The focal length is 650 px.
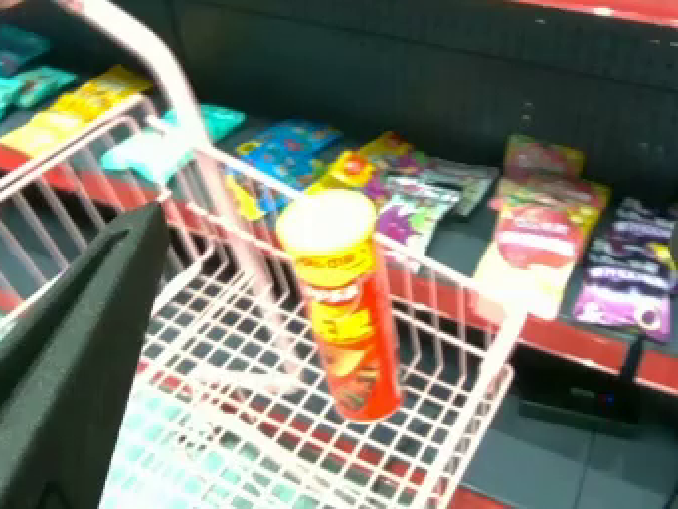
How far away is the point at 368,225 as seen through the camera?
43.5 centimetres

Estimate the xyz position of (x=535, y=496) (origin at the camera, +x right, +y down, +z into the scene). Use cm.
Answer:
(30.6, 37.4, 97.1)

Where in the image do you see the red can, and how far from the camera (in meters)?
(344, 319), 0.467 meters

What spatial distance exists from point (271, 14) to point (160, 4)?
21.4 centimetres

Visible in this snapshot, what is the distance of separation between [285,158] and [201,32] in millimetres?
295

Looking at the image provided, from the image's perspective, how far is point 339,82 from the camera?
1.00m

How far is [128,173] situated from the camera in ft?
3.08

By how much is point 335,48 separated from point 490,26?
0.791 feet

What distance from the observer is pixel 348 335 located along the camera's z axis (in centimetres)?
47.8

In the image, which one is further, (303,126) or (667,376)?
(303,126)

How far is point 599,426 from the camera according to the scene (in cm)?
102.0

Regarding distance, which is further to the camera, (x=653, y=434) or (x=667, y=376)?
(x=653, y=434)

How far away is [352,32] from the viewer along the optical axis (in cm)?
93.5

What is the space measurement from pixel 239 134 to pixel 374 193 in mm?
287

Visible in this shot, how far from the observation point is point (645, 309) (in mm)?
706

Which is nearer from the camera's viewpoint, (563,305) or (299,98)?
(563,305)

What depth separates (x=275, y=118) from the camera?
109.2 centimetres

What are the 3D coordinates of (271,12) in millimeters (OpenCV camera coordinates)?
(-100, -365, 975)
